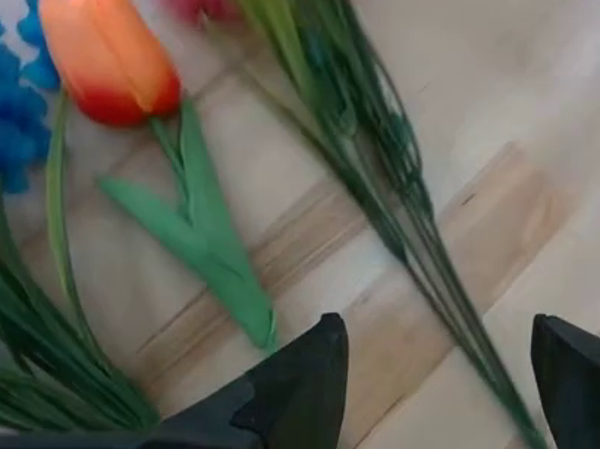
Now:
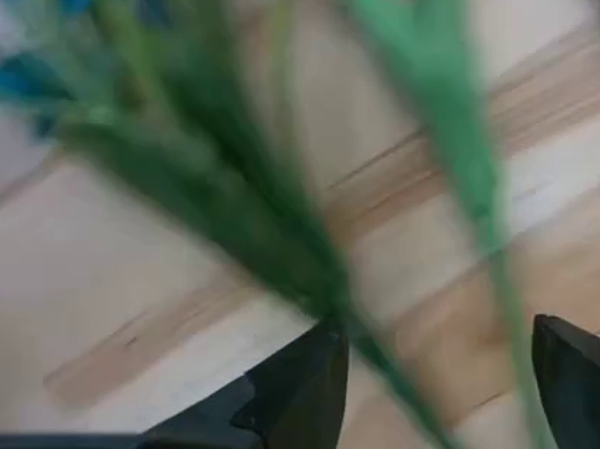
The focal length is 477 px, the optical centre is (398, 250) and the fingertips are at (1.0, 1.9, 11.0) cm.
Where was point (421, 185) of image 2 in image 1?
[218, 330]
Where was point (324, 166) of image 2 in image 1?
[129, 336]
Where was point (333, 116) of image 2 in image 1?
[127, 295]
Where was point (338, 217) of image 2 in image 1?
[147, 377]
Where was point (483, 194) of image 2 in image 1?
[260, 332]
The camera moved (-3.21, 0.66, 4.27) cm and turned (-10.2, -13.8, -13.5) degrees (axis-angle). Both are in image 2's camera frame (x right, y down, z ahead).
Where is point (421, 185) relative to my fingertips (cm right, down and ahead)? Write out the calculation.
Same point in image 1: (218, 330)
Lens distortion: small
Without the rotation = (218, 330) rotated by (10.2, 13.8, 13.5) degrees = (338, 214)
Parallax in x = 338 - 421 = -83 px
Pixels from centre = 338 - 398 = -60 px
Depth = (focal length × move right - pixels from centre × move ahead) / parallax = (477 × (-3.21) - (-60) × 4.27) / (-83) = (-1531.17 - (-256.2)) / (-83) = -1274.97 / (-83) = 15.4 cm
Right of the camera = (x - centre x) × depth / focal length = (421 - 398) × 15.4 / 477 = 0.7 cm
Down from the camera = (y - centre y) × depth / focal length = (185 - 250) × 15.4 / 477 = -2.1 cm
Offset = (right, down, depth) - fingertips = (0.7, -2.1, 15.4) - (1.0, 1.9, 11.0) = (-0.3, -4.0, 4.4) cm
Between the fingers? no
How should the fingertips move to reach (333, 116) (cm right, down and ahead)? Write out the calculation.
Same point in image 1: (127, 295)
Lens distortion: small
Without the rotation = (127, 295) rotated by (10.2, 13.8, 13.5) degrees = (267, 164)
Parallax in x = 267 - 333 = -66 px
Pixels from centre = 267 - 398 = -131 px
Depth = (focal length × move right - pixels from centre × move ahead) / parallax = (477 × (-3.21) - (-131) × 4.27) / (-66) = (-1531.17 - (-559.37)) / (-66) = -971.8 / (-66) = 14.7 cm
Right of the camera = (x - centre x) × depth / focal length = (333 - 398) × 14.7 / 477 = -2.0 cm
Down from the camera = (y - centre y) × depth / focal length = (116 - 250) × 14.7 / 477 = -4.1 cm
Offset = (right, down, depth) - fingertips = (-2.0, -4.1, 14.7) - (1.0, 1.9, 11.0) = (-3.0, -6.0, 3.7) cm
Between the fingers? no
